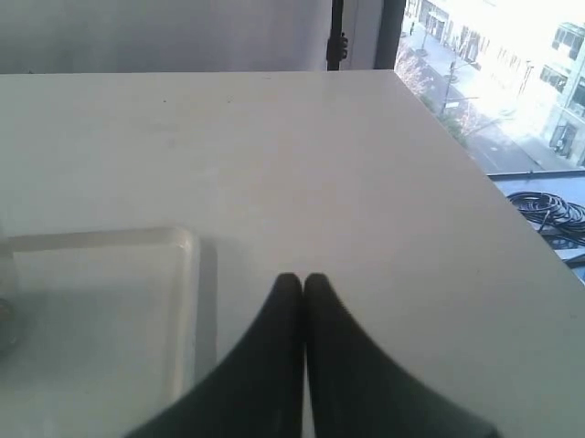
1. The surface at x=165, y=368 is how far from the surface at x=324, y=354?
Just about 9.9 in.
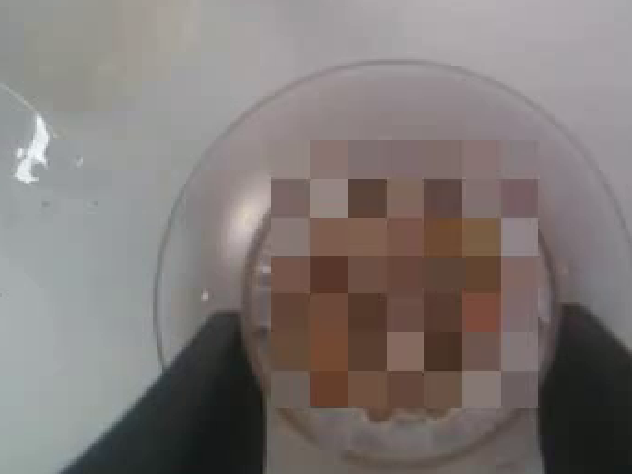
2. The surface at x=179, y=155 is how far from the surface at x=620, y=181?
Just about 6.6 in.
